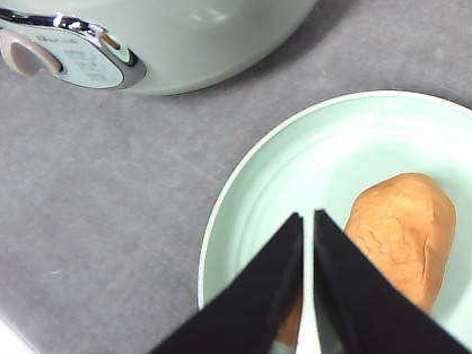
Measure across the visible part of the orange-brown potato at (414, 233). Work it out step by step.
Actual size ≈ 5.2 cm
Edges: (371, 186), (445, 267)
Size in pixels = √((445 − 371)² + (267 − 186)²) = 110 px
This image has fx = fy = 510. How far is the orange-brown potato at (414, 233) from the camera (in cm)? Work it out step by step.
Depth = focal length × actual size ÷ size in pixels = 510 × 5.2 ÷ 110 = 24.1 cm
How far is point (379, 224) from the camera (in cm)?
24.4
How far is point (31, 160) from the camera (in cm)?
37.8
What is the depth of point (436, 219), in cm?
24.3
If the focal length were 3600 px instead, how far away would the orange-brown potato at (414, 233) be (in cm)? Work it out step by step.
Depth = focal length × actual size ÷ size in pixels = 3600 × 5.2 ÷ 110 = 170.2 cm
